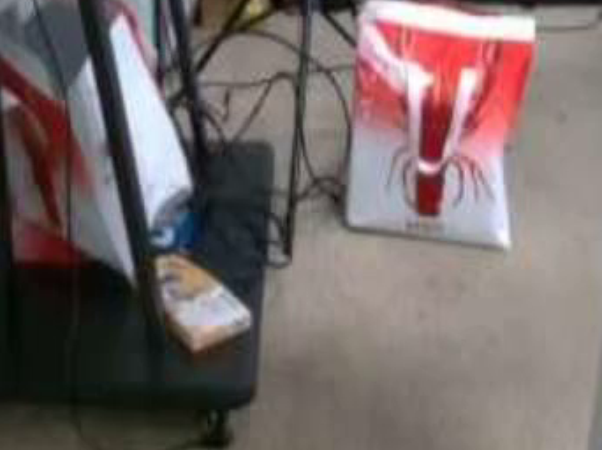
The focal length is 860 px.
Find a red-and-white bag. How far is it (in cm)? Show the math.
Pixel: (440, 67)
Edge pixels: (355, 111), (512, 131)
Apparent span = sqrt((512 - 355)^2 + (131 - 111)^2) = 158 px
True span: about 26.1 cm
Distance = focal length * true span / apparent span = 860 * 26.1 / 158 = 142.1 cm
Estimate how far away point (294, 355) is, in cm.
122.4
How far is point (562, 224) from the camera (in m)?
1.555
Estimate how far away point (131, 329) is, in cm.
112.6
